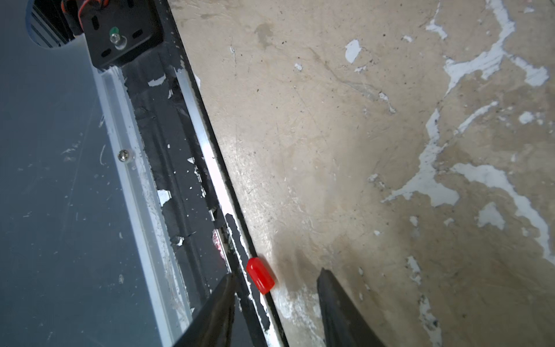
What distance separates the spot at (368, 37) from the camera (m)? 0.150 m
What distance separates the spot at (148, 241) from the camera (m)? 0.160 m
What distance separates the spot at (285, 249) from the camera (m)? 0.145 m
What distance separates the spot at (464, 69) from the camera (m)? 0.136 m
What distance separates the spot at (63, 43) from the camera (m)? 0.203 m
